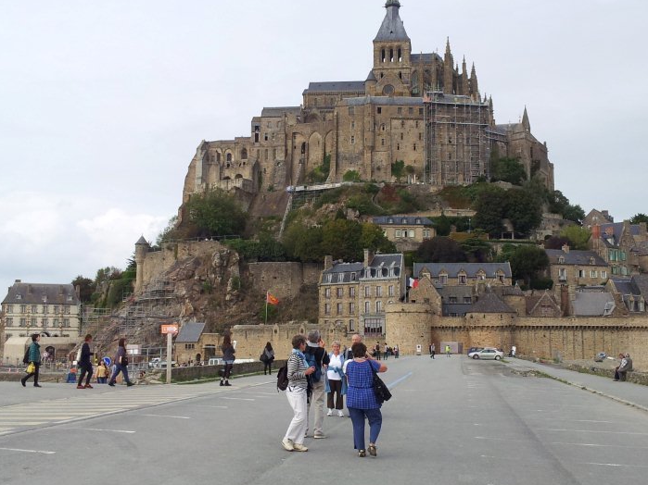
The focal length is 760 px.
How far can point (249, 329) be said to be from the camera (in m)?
70.6

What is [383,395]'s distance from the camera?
402 inches

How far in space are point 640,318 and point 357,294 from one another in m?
25.4

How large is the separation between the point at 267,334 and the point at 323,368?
5656 centimetres

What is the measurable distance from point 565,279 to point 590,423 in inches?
2635

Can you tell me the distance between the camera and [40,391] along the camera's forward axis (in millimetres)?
20145

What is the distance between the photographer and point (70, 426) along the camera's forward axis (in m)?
11.9

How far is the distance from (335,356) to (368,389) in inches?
174

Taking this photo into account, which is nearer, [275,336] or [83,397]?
[83,397]

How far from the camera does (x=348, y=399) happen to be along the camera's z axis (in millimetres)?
10317

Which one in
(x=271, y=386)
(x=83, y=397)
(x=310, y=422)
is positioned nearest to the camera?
(x=310, y=422)

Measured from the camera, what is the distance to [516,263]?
78940mm

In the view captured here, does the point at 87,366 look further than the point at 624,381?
No

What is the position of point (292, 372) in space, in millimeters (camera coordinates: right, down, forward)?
(-450, 1862, 10821)

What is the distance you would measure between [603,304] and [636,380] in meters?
41.7

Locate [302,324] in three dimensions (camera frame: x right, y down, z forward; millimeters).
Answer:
(-1863, 7200, 66422)

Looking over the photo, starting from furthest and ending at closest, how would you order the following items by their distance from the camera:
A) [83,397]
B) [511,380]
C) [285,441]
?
[511,380] → [83,397] → [285,441]

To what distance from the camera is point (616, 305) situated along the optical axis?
221ft

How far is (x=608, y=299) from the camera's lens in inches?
2730

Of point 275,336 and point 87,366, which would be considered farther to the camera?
point 275,336

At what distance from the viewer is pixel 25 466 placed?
8469 millimetres

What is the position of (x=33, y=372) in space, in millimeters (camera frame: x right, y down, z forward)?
(-8405, 3780, 22087)

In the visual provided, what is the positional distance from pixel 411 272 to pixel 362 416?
221 ft
